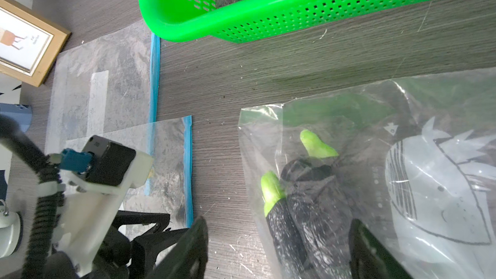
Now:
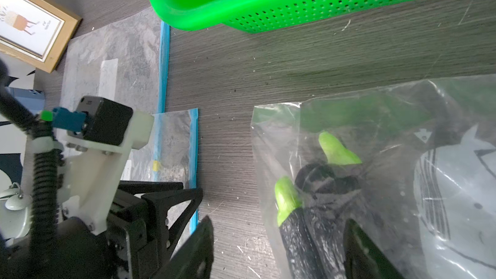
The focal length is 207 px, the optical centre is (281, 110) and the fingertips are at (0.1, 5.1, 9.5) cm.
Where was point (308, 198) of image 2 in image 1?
[289, 187]
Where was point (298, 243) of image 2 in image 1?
[283, 230]
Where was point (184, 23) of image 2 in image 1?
[174, 36]
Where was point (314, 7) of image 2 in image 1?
[293, 19]
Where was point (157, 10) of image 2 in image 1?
[148, 24]
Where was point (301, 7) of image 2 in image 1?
[281, 19]
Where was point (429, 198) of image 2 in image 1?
[399, 184]
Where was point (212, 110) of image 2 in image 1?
[203, 116]
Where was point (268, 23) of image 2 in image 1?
[252, 33]
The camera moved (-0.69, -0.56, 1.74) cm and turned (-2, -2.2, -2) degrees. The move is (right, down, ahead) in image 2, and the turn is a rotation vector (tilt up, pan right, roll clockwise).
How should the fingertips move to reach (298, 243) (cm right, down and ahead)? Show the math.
In image 1: (283, 230)
Lens distortion: small
Without the rotation = (283, 230) rotated by (2, 2.2, 2) degrees = (287, 221)
Shift in y = 221 - 243 = -22 px
Pixels from centre = 221 - 110 = 111 px
Depth = (focal length · move down - pixels from centre · move ahead) / shift = (207 · (-0.56) - 111 · 1.74) / (-22) = (-115.92 - 193.14) / (-22) = -309.06 / (-22) = 14.0 cm
Right of the camera ≈ 1.2 cm
Down from the camera ≈ 8.4 cm
Offset = (right, down, depth) - fingertips = (1.2, 8.4, 14.0) - (0.1, 5.1, 9.5) = (1.1, 3.3, 4.5) cm
If I closed now, would that point be between the fingertips? no
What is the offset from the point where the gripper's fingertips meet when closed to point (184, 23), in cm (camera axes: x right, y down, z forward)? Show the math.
In image 1: (174, 36)
Lens distortion: small
Without the rotation = (174, 36) rotated by (2, 2.2, 2) degrees = (185, 26)
Shift in y = 26 - 23 = 3 px, too small to triangulate
Estimated depth ≈ 16.3 cm
Right of the camera ≈ -7.6 cm
Down from the camera ≈ -6.4 cm
Offset = (right, down, depth) - fingertips = (-7.6, -6.4, 16.3) - (0.1, 5.1, 9.5) = (-7.7, -11.5, 6.8) cm
If I closed now, would that point be between the fingertips? no
